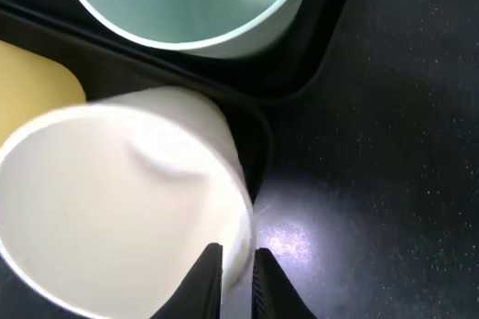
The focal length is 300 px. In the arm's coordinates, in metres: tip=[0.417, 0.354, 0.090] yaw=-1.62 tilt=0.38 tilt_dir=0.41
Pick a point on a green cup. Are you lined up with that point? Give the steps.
Green cup: pixel (184, 8)
Going straight down, the gripper lands at: (261, 192)
Gap right in the picture ≈ -0.043 m
Gap up in the picture ≈ 0.098 m
Picture right, in the arm's axes = (cos(yaw), sin(yaw)) = (cos(-1.62), sin(-1.62)) = (-0.049, -0.999)
Picture up, in the arm's axes = (-sin(yaw), cos(yaw)) = (0.999, -0.049)
Move = gap right * picture right + gap up * picture up = -0.043 * (-0.049, -0.999) + 0.098 * (0.999, -0.049) = (0.100, 0.038) m
New position = tip + move = (0.417, 0.354) + (0.100, 0.038) = (0.517, 0.392) m
Distance to move = sqrt(0.100^2 + 0.038^2) = 0.107 m
Lined up (within 0.02 m)? 0.107 >= 0.02, so no
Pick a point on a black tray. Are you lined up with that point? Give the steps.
Black tray: pixel (298, 76)
Going straight down, the gripper lands at: (261, 192)
Gap right in the picture ≈ 0.017 m
Gap up in the picture ≈ 0.064 m
Picture right, in the arm's axes = (cos(yaw), sin(yaw)) = (cos(-1.62), sin(-1.62)) = (-0.049, -0.999)
Picture up, in the arm's axes = (-sin(yaw), cos(yaw)) = (0.999, -0.049)
Move = gap right * picture right + gap up * picture up = 0.017 * (-0.049, -0.999) + 0.064 * (0.999, -0.049) = (0.063, -0.020) m
New position = tip + move = (0.417, 0.354) + (0.063, -0.020) = (0.480, 0.334) m
Distance to move = sqrt(0.063^2 + (-0.020)^2) = 0.066 m
Lined up (within 0.02 m)? 0.066 >= 0.02, so no
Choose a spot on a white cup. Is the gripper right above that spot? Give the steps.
White cup: pixel (111, 200)
Going straight down, the gripper lands at: (261, 192)
Gap right in the picture ≈ -0.057 m
Gap up in the picture ≈ 0.007 m, after correcting for the viewing angle (in raw pixels, the point is below the landing spot)
Picture right, in the arm's axes = (cos(yaw), sin(yaw)) = (cos(-1.62), sin(-1.62)) = (-0.049, -0.999)
Picture up, in the arm's axes = (-sin(yaw), cos(yaw)) = (0.999, -0.049)
Move = gap right * picture right + gap up * picture up = -0.057 * (-0.049, -0.999) + 0.007 * (0.999, -0.049) = (0.010, 0.057) m
New position = tip + move = (0.417, 0.354) + (0.010, 0.057) = (0.427, 0.411) m
Distance to move = sqrt(0.010^2 + 0.057^2) = 0.058 m
Lined up (within 0.02 m)? 0.058 >= 0.02, so no
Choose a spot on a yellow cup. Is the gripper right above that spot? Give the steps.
Yellow cup: pixel (0, 99)
Going straight down, the gripper lands at: (261, 192)
Gap right in the picture ≈ -0.096 m
Gap up in the picture ≈ 0.048 m
Picture right, in the arm's axes = (cos(yaw), sin(yaw)) = (cos(-1.62), sin(-1.62)) = (-0.049, -0.999)
Picture up, in the arm's axes = (-sin(yaw), cos(yaw)) = (0.999, -0.049)
Move = gap right * picture right + gap up * picture up = -0.096 * (-0.049, -0.999) + 0.048 * (0.999, -0.049) = (0.053, 0.094) m
New position = tip + move = (0.417, 0.354) + (0.053, 0.094) = (0.470, 0.448) m
Distance to move = sqrt(0.053^2 + 0.094^2) = 0.108 m
Lined up (within 0.02 m)? 0.108 >= 0.02, so no
